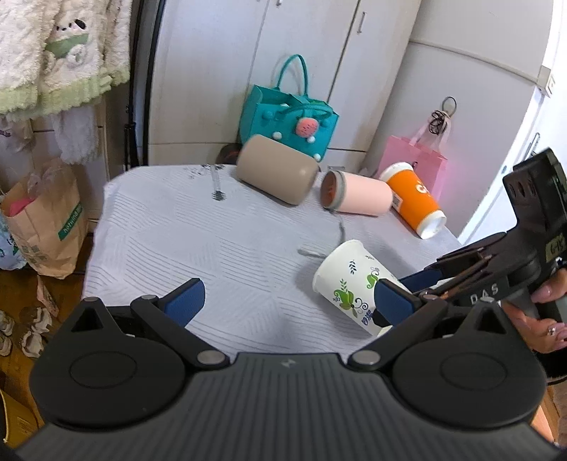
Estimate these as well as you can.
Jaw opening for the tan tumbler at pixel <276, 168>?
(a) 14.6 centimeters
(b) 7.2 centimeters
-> b
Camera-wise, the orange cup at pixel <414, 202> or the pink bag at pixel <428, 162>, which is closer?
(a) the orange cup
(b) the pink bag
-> a
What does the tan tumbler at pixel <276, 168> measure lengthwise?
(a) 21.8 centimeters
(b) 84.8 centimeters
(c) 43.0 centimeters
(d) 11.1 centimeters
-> d
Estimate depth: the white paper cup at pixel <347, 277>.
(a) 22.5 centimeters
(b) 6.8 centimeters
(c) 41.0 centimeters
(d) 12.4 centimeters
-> a
